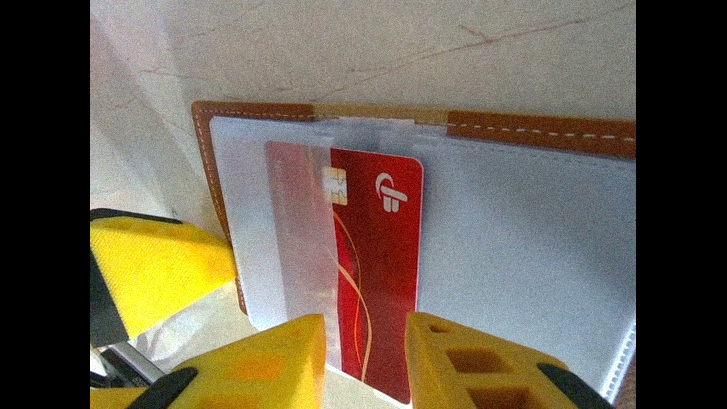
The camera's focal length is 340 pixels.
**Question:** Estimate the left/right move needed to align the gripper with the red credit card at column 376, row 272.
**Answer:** 4 mm to the right

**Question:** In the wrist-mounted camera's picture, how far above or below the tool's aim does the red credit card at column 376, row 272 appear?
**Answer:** 9 mm up

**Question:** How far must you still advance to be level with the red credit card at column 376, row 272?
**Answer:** 14 mm

